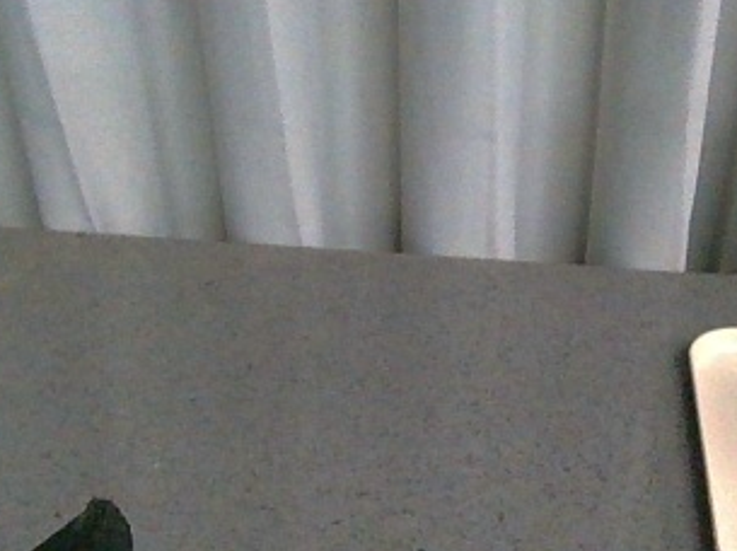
From the lens, point x=660, y=378 is about 54.3 cm away.
From the lens, point x=605, y=240 is about 66.2 cm away.
From the lens, point x=455, y=472 is about 47.2 cm away.
From the lens, point x=469, y=349 is about 58.0 cm away.
From the lens, point x=228, y=462 is about 48.4 cm away.
From the lens, point x=619, y=146 is about 62.3 cm away.
The depth of point x=18, y=496 is 46.6 cm.
